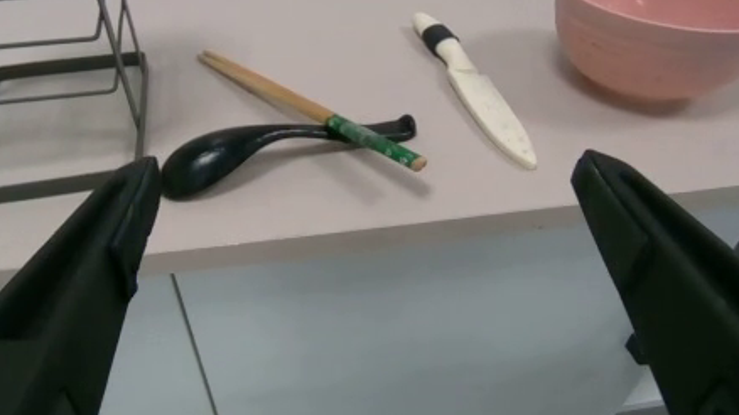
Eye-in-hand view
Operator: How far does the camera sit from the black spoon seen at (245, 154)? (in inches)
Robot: 12.4 in
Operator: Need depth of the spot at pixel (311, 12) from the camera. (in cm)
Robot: 50.7 cm
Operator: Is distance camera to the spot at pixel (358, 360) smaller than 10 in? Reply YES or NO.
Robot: NO
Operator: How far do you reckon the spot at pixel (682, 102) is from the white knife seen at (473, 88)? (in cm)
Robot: 14.9 cm
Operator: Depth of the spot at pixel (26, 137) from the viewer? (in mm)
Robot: 354 mm
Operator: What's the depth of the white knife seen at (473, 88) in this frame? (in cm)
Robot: 39.5 cm
